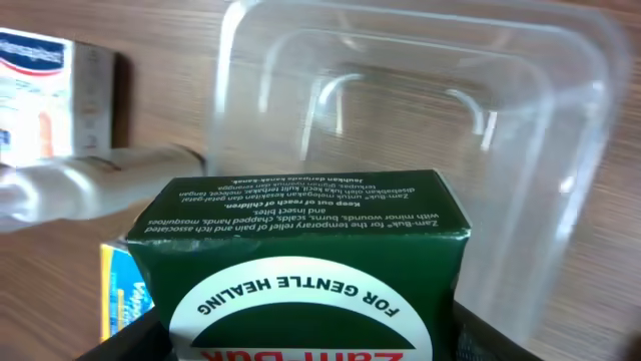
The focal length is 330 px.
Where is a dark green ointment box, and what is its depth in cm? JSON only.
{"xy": [299, 255], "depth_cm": 6.1}
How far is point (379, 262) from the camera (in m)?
0.061
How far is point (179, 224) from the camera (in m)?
0.065
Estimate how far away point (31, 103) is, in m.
0.245
